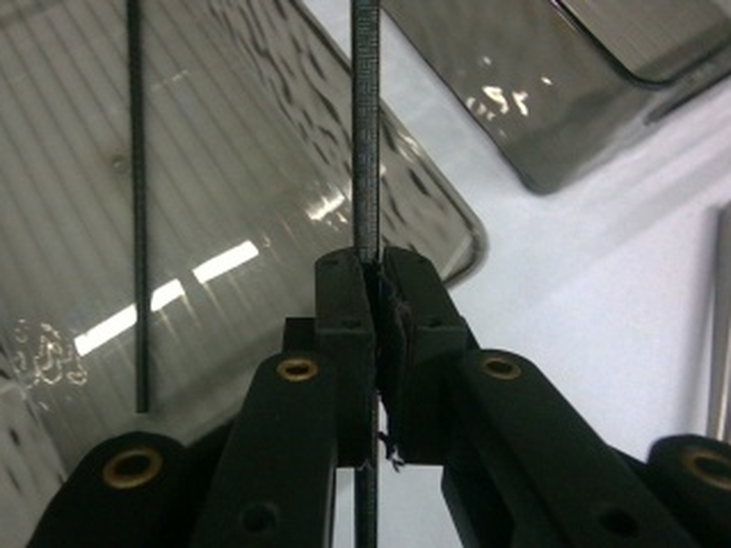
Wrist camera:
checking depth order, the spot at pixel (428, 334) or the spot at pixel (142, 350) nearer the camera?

The spot at pixel (428, 334).

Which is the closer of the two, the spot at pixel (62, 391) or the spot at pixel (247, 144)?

The spot at pixel (62, 391).

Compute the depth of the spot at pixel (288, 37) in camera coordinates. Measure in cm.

17.1 centimeters.

